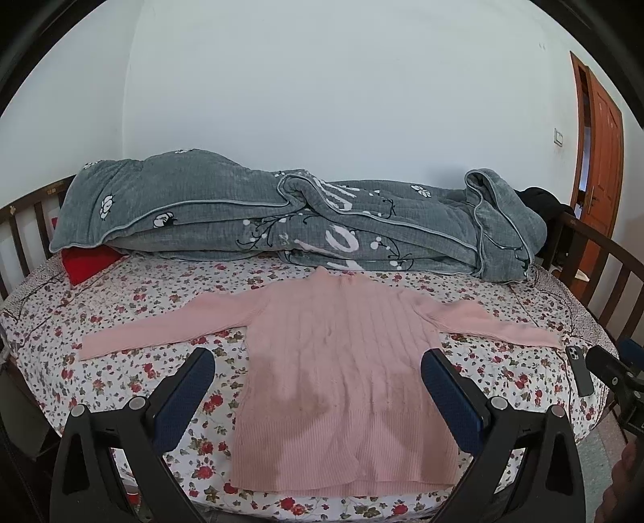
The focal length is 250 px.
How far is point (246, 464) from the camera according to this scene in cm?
23.8

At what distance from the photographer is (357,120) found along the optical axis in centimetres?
79.4

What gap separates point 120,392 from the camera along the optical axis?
0.907 feet

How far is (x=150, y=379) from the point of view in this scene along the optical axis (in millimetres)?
312

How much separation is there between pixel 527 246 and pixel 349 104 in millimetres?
814

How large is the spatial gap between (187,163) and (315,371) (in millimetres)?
694

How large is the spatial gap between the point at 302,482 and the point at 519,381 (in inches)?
15.91

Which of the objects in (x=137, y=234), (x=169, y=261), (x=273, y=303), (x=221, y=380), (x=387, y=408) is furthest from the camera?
(x=169, y=261)

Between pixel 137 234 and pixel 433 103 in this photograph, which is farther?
pixel 433 103

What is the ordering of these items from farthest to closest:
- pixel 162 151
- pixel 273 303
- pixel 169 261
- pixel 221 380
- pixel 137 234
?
pixel 162 151, pixel 169 261, pixel 137 234, pixel 273 303, pixel 221 380

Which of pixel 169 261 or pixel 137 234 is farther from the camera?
pixel 169 261

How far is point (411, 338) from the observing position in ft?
1.443

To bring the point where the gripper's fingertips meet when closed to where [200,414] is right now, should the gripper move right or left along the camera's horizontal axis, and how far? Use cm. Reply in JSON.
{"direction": "left", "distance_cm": 16.8}

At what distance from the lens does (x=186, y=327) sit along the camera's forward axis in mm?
429

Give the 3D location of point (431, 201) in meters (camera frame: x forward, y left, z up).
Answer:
(0.797, -0.409, 0.283)

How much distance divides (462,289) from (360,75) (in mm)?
849

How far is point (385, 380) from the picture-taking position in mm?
356

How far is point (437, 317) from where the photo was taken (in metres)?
0.486

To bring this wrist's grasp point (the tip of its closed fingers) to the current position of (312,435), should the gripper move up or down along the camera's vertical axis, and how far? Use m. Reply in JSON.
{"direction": "down", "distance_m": 0.168}

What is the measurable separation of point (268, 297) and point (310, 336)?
15.3cm

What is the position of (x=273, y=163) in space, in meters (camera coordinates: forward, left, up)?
(0.877, 0.173, 0.451)

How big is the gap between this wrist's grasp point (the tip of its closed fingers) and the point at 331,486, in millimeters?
249

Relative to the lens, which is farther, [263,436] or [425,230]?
[425,230]

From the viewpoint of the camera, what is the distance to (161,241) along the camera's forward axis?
0.619 metres

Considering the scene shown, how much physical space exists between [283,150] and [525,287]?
1.029 m

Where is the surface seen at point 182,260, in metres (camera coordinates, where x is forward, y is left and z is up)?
(0.686, 0.419, 0.059)

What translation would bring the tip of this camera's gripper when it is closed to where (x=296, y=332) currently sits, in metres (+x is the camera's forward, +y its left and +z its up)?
(0.325, 0.040, -0.063)
